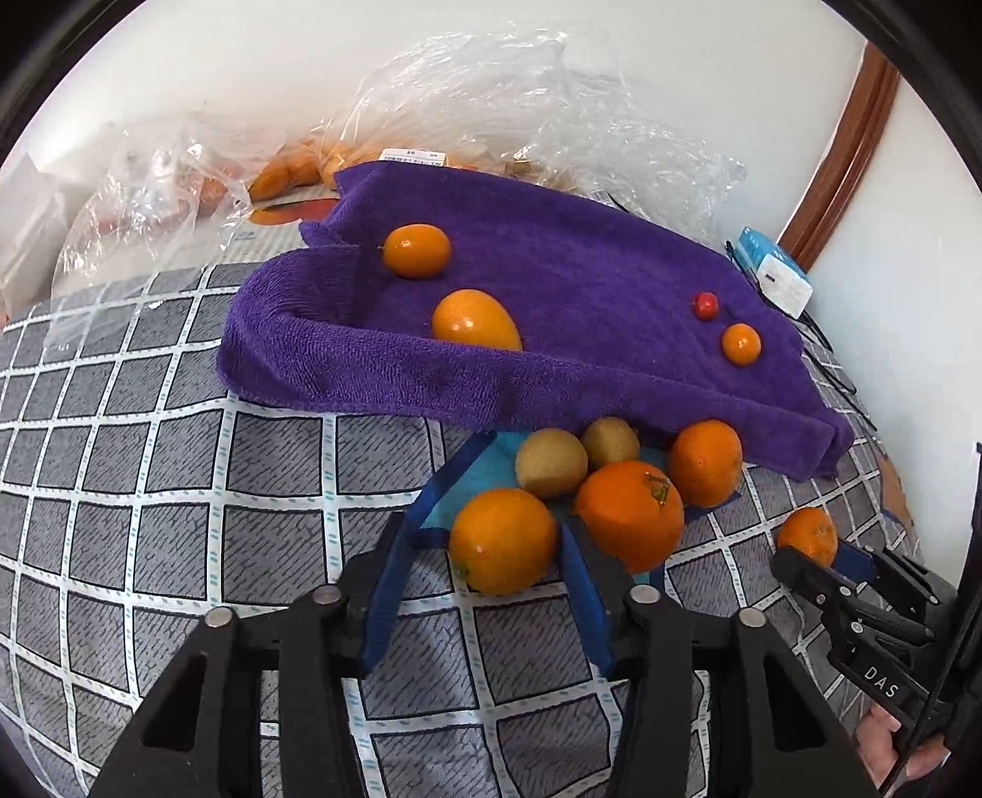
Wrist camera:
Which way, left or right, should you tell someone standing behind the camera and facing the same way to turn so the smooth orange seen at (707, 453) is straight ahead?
right

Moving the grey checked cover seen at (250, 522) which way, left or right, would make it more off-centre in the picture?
left

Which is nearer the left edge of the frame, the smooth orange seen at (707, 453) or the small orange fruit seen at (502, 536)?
the small orange fruit

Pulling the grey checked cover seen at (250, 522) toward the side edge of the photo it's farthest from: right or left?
right

